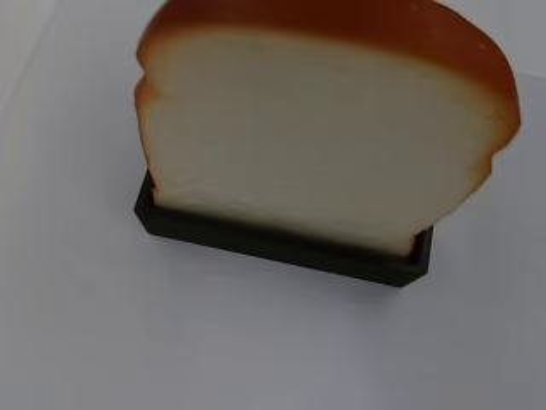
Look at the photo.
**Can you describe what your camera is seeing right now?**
A large object shaped like a slice of bread, with a pale face and a brown crust-like edge, stands upright in a shallow black holder. The holder rests on a plain, light grey surface. The image is fairly dim, and nothing else is clearly visible around it.

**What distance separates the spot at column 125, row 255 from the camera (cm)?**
From where the picture was taken, the spot at column 125, row 255 is about 22.9 centimeters away.

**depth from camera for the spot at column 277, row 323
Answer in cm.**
The picture puts the spot at column 277, row 323 at a depth of 22.3 centimeters.

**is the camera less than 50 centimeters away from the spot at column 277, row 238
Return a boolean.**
true

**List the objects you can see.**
A bread-slice-shaped object and a black holder.

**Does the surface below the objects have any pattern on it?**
No, it looks plain and light grey, with only soft shading.

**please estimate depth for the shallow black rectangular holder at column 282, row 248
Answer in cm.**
The z-distance from the camera to the shallow black rectangular holder at column 282, row 248 is 21.7 centimeters.

